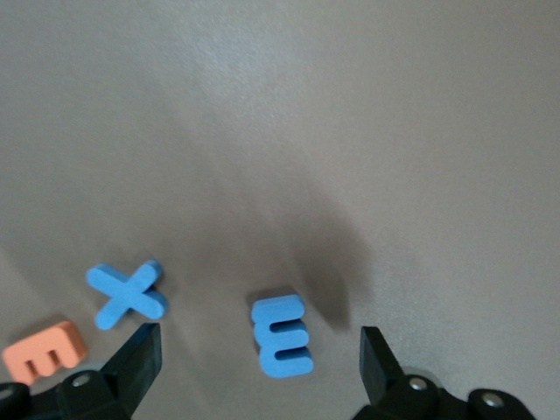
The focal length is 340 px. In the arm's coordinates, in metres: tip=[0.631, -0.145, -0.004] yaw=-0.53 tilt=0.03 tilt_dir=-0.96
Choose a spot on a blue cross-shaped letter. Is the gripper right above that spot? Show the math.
Blue cross-shaped letter: at (129, 292)
Where the gripper would land: (261, 342)
Offset right in the picture: about -0.059 m
Offset up in the picture: about 0.029 m
Picture right, in the arm's axes = (cos(yaw), sin(yaw)) = (cos(-0.53), sin(-0.53)) = (0.863, -0.506)
Picture up, in the arm's axes = (-sin(yaw), cos(yaw)) = (0.506, 0.863)
Move = offset right * picture right + offset up * picture up = -0.059 * (0.863, -0.506) + 0.029 * (0.506, 0.863) = (-0.036, 0.055) m
New position = tip + move = (0.631, -0.145) + (-0.036, 0.055) = (0.595, -0.090) m
Distance to move = sqrt((-0.036)^2 + 0.055^2) = 0.066 m
Lined up (within 0.02 m)? 0.066 >= 0.02, so no
